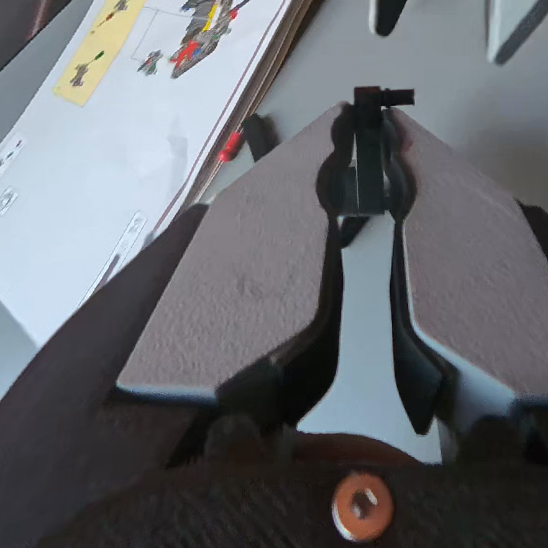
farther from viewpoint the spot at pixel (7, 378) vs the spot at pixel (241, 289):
the spot at pixel (7, 378)
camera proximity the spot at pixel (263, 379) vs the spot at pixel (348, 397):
the spot at pixel (263, 379)
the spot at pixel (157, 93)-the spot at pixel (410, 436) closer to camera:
the spot at pixel (410, 436)
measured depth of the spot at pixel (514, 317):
7.2cm
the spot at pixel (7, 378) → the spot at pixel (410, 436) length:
19.8cm
